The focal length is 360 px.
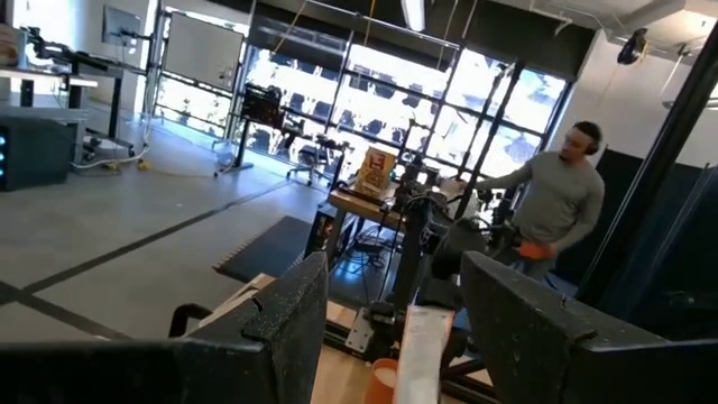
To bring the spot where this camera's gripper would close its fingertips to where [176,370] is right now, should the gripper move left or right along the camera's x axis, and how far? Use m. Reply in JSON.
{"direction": "left", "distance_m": 0.028}

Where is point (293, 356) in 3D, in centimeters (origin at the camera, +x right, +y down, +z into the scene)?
(-1.3, 2.8, 6.8)

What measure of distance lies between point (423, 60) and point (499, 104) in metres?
1.135

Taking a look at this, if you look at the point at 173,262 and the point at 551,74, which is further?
the point at 551,74

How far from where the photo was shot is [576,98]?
4.434 metres

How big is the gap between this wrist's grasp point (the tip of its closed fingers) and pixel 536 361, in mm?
49

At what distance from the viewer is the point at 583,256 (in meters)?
4.166

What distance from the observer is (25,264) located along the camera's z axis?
6.524 ft

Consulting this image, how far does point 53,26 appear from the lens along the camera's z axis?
3097 mm

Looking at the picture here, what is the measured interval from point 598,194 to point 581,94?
2628 mm

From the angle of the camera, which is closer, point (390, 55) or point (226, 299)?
point (226, 299)

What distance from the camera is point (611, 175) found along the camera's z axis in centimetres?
423.7

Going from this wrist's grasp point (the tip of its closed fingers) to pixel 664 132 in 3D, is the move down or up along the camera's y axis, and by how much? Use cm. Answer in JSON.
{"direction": "up", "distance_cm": 14.8}

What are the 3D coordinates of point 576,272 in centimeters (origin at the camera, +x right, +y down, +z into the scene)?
(250.0, 77.9, 422.5)

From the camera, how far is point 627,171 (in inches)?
163.23

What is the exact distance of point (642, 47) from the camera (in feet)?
12.936

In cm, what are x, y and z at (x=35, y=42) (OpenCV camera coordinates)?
(-258.9, -129.3, 284.9)

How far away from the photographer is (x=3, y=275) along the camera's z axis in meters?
1.861

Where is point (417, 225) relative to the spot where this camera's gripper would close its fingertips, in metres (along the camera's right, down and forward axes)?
(0.115, 0.025, 0.712)

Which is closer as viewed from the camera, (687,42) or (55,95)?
(55,95)

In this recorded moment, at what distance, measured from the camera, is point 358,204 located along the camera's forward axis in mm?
2168

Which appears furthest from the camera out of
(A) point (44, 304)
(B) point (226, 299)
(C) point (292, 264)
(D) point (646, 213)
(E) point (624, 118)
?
(E) point (624, 118)

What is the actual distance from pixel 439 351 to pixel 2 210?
10.398ft

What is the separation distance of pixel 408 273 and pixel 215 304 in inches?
69.12

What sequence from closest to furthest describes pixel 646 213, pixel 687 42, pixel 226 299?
pixel 646 213 < pixel 226 299 < pixel 687 42

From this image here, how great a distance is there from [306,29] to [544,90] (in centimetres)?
317.7

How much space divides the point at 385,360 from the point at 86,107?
3.942m
